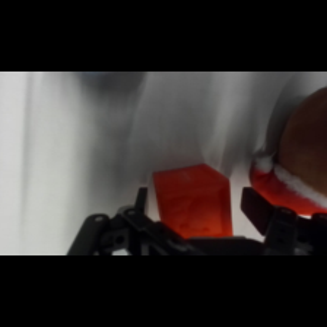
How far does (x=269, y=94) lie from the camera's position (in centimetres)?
16.9

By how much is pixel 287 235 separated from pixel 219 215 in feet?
0.188

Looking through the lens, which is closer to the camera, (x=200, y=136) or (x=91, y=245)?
(x=91, y=245)

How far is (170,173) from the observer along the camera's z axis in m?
0.166

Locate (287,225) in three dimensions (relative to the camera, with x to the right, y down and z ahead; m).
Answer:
(0.061, 0.030, 0.088)

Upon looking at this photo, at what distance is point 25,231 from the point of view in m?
0.170

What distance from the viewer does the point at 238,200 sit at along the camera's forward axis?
19.3cm

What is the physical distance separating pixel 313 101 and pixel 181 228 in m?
0.145

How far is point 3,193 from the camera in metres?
0.159

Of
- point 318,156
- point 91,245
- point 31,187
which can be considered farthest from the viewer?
point 31,187

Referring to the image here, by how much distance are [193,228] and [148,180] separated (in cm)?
6.3

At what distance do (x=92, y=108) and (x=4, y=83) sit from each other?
2.64 inches

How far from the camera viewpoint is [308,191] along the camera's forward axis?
0.142 meters

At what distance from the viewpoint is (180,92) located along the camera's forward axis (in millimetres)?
158

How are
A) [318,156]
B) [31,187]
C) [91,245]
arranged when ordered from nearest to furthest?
[91,245]
[318,156]
[31,187]

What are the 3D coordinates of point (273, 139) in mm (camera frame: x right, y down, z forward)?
(112, -27, 181)

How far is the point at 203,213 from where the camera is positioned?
0.134m

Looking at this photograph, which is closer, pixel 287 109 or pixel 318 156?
pixel 318 156

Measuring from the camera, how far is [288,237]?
0.080 metres

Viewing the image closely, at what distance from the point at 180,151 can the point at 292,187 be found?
0.102 metres

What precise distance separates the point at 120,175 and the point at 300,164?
0.507 ft

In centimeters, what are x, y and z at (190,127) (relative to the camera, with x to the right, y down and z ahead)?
(2.5, -3.6, 16.6)
